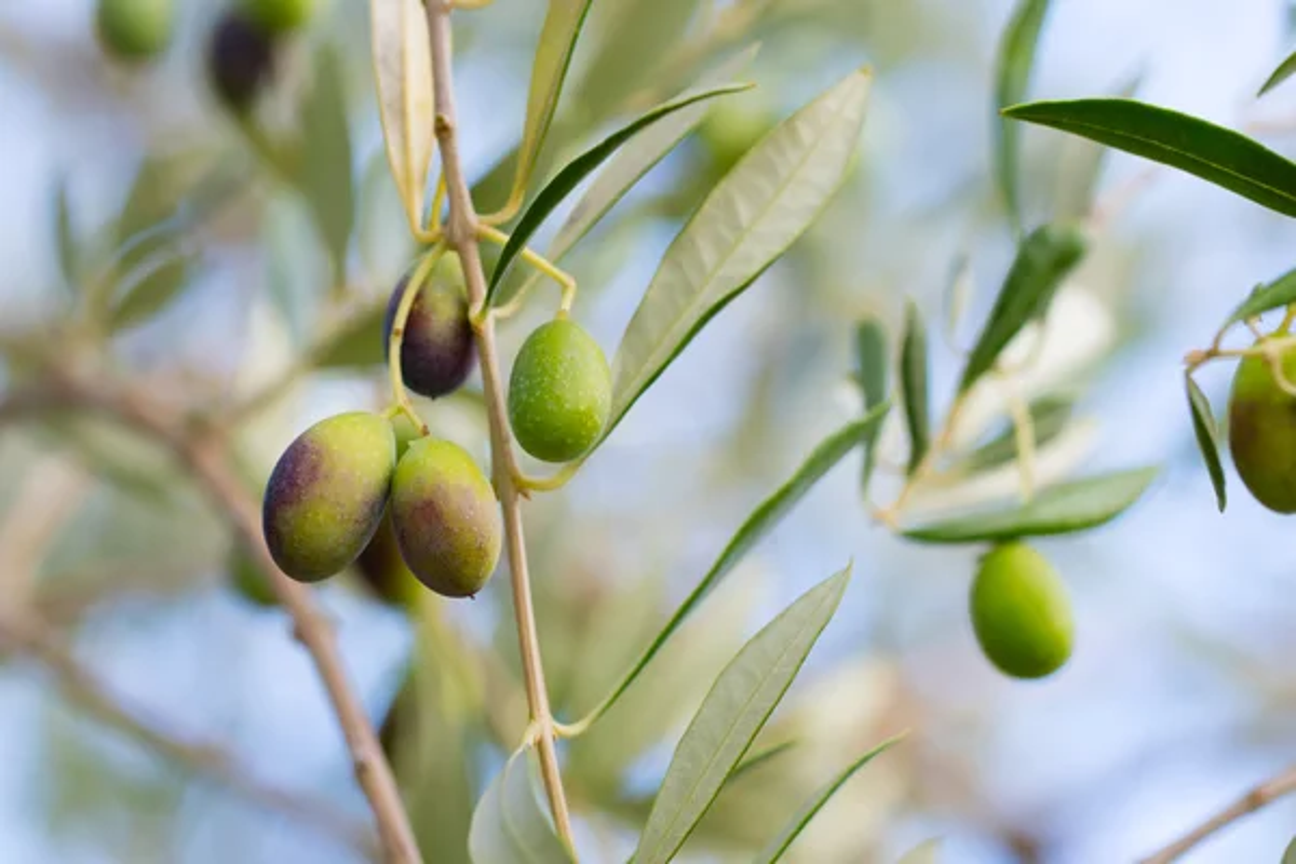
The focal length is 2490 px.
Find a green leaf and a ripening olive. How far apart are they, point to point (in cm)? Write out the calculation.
Green leaf: at (741, 232), depth ≈ 30.0 cm
Ripening olive: at (329, 493), depth ≈ 28.1 cm
Difference in the image plane ≈ 5.7 cm
Depth difference = 30.0 - 28.1 = 1.9 cm
Total distance = sqrt(difference in the image plane^2 + depth difference^2) = sqrt(5.7^2 + 1.9^2) = 6.0 cm
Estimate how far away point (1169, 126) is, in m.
0.28
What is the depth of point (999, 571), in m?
0.34
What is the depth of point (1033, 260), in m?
0.34
